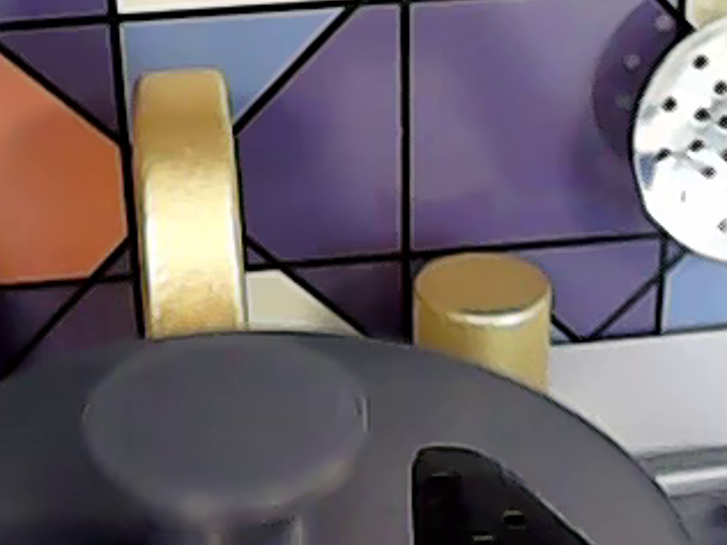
whats closer to the camera the gold tap at (187, 203) or the surface at (668, 327)
The nearer one is the gold tap at (187, 203).
For this image, determine the depth of the surface at (580, 88). [centimeters]
Estimated at 32.2 cm.
Out of the surface at (636, 341) and the surface at (364, 56), which one is the farther away?
Probably the surface at (636, 341).
What's the camera depth reading for the surface at (129, 42)? [centimeters]
Approximately 30.3 cm.
How far back from the lens is the surface at (620, 169)? [centimeters]
Around 33.4 cm.
